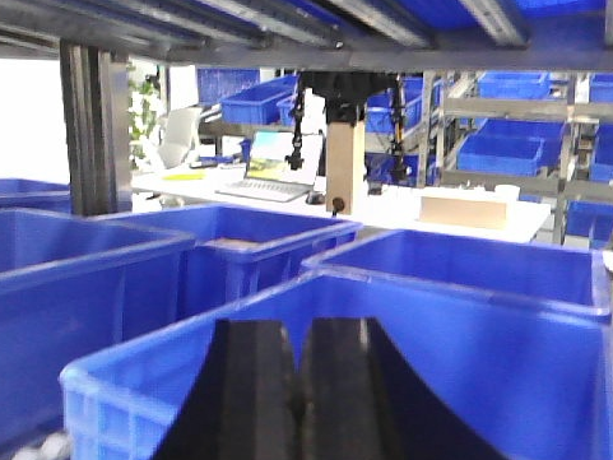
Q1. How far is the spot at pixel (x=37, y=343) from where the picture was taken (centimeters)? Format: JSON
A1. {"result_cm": 61.0}

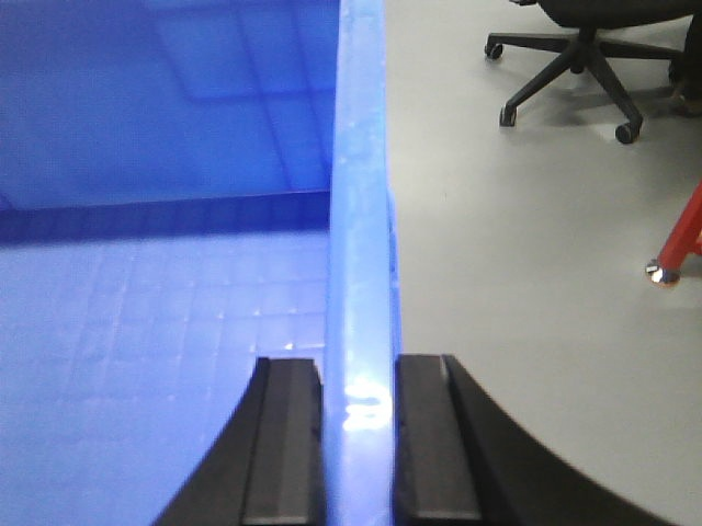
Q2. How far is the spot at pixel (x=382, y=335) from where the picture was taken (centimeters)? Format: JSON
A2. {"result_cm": 9.9}

